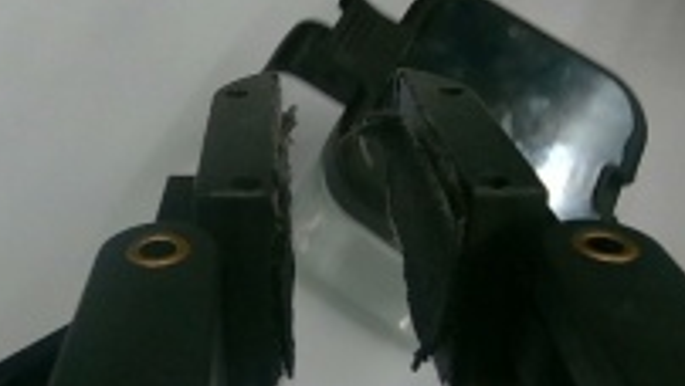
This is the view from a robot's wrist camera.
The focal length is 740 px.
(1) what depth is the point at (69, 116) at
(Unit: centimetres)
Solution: The distance from the camera to the point at (69, 116) is 25.5 cm.
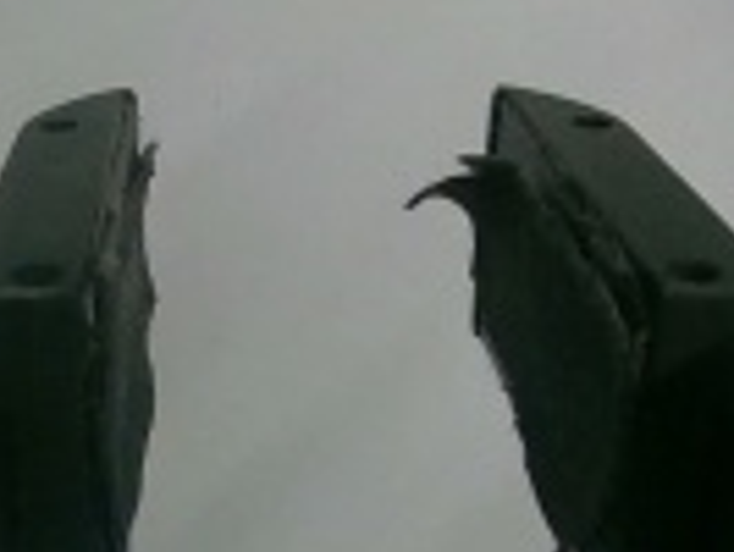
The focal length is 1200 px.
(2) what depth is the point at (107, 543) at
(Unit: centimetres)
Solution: The distance from the camera to the point at (107, 543) is 8.1 cm.
